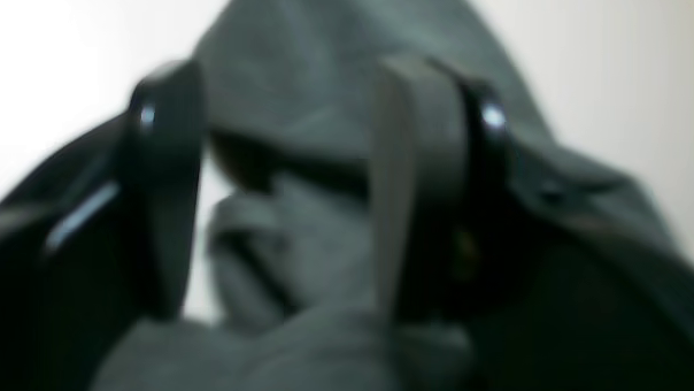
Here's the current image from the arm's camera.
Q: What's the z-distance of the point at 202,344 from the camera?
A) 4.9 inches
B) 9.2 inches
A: B
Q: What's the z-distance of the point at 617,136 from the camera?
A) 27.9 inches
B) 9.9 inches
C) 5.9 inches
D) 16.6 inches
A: D
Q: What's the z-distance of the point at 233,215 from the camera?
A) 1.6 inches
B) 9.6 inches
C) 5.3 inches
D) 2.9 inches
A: B
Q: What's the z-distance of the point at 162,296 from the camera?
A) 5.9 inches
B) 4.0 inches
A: B
